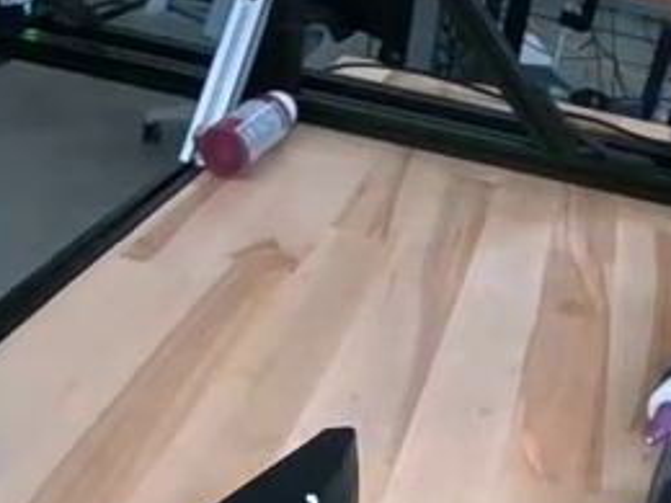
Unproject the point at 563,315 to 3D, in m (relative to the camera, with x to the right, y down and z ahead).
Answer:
(0.129, 0.036, 0.460)

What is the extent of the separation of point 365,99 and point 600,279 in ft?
0.89

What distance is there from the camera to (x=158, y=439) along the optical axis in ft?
1.16

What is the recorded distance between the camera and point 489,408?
0.38 meters

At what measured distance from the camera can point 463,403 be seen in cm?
38.7

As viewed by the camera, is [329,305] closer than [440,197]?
Yes

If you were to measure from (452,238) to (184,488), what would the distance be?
26.0 cm

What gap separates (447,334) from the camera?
0.44 metres

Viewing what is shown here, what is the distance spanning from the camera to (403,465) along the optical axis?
348mm

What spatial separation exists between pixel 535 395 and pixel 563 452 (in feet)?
0.13

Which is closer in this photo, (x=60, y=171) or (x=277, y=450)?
(x=277, y=450)

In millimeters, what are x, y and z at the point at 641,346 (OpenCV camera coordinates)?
(167, 52, 439)

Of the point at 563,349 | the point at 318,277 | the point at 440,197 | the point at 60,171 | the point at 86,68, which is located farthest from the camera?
the point at 60,171

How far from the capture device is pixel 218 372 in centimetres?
39.4

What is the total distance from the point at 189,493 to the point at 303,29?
0.41 metres

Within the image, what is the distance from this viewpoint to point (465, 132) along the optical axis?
642 mm

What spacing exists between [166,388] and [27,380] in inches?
2.27

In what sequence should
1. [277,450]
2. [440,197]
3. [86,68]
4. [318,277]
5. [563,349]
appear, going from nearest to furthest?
[277,450] → [563,349] → [318,277] → [440,197] → [86,68]

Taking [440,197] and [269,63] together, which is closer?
[440,197]

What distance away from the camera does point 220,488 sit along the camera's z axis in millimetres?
331

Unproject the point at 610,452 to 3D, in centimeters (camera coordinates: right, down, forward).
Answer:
(12.4, 9.1, 36.2)

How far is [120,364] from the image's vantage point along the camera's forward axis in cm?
39.5

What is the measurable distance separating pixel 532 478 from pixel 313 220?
0.790 ft
